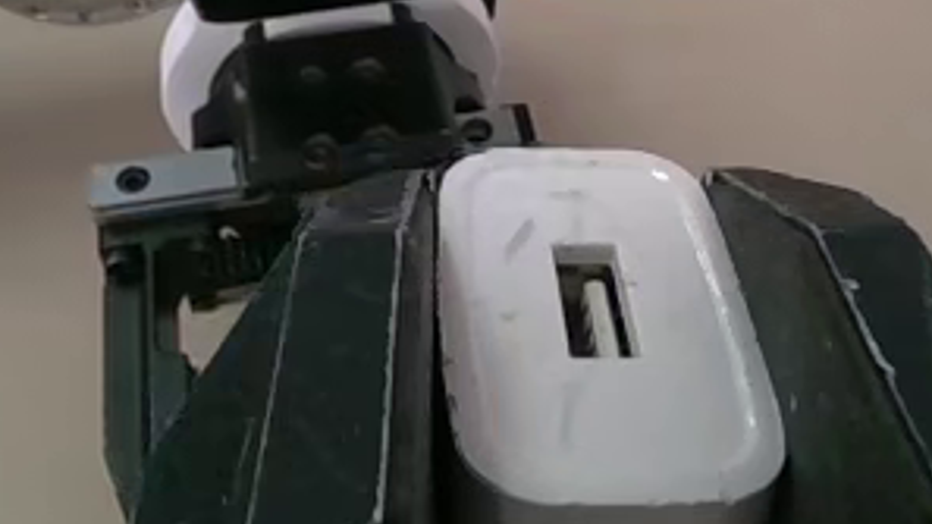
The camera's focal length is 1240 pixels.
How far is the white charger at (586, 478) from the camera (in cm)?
7.8
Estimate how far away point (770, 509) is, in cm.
7.9
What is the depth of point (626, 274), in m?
0.09
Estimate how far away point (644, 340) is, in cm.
8.4
